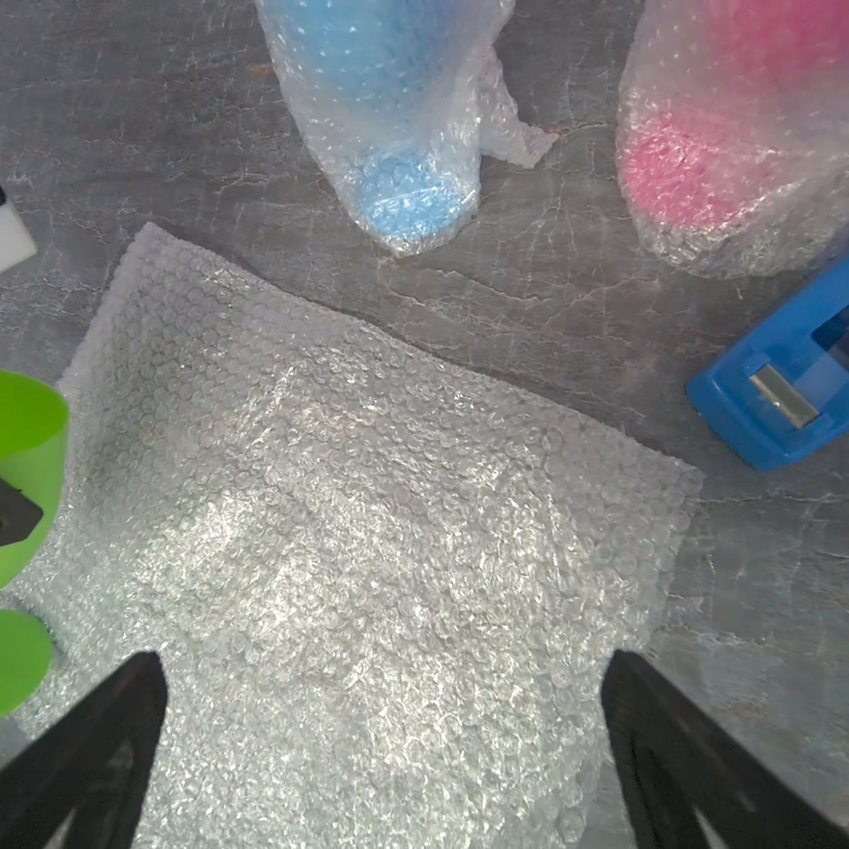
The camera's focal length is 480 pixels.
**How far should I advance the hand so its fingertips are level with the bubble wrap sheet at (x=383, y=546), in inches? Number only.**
5.6

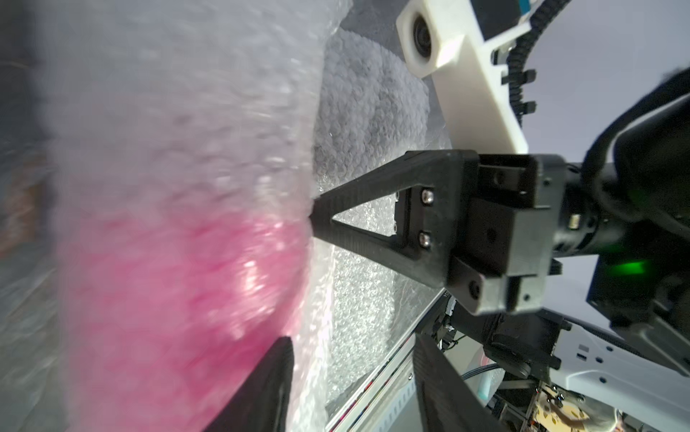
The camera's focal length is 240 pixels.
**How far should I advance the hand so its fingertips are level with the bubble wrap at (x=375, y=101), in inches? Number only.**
6.4

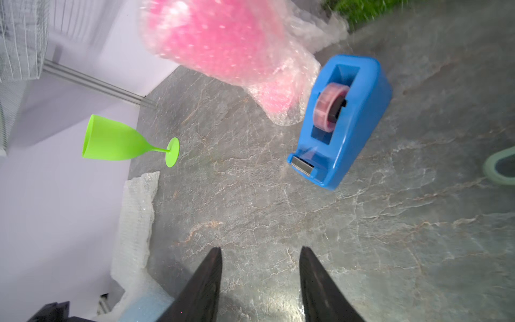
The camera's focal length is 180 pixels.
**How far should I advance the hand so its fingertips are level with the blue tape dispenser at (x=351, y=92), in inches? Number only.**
3.9

